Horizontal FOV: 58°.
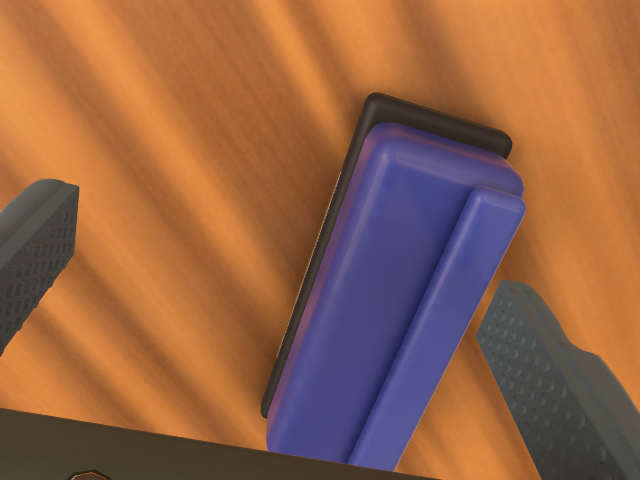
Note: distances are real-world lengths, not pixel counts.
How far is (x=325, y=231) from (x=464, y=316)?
0.06 metres

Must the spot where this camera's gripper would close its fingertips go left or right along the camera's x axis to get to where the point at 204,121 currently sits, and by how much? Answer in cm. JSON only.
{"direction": "left", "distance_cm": 3.4}

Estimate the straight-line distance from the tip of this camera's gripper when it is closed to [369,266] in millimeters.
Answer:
42

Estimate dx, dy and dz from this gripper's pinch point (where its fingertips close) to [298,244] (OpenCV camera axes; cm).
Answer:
(-0.2, -0.5, 7.7)

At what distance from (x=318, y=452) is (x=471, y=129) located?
0.439 ft

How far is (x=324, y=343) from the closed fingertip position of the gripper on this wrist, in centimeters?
5.7

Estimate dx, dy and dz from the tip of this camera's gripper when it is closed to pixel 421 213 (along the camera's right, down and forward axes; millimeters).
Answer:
(39, -15, 27)

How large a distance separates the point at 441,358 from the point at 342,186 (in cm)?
6.9

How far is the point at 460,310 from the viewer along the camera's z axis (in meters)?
0.19

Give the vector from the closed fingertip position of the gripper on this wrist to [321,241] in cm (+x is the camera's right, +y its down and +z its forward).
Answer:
(0.8, -0.6, 6.6)

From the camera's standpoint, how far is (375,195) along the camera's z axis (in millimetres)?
177

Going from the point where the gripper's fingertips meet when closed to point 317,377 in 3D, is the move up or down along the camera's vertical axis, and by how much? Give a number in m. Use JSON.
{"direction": "down", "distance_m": 0.042}

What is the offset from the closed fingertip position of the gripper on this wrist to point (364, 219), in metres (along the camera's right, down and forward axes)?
(0.021, -0.013, 0.028)

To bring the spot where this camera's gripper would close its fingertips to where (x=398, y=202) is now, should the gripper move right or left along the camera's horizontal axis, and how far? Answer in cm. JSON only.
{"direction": "right", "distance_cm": 3.1}

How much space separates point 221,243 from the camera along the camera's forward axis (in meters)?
0.23

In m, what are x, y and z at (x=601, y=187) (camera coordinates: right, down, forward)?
(0.109, -0.020, 0.223)

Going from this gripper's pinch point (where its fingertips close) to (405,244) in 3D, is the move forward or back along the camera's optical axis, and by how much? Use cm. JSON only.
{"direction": "forward", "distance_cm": 3.1}

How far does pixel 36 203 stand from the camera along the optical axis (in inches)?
4.93

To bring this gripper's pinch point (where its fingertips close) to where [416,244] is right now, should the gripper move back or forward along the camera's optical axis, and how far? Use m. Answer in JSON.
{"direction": "forward", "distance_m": 0.032}

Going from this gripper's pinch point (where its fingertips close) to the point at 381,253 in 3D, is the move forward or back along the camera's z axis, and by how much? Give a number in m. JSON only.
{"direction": "forward", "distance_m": 0.033}
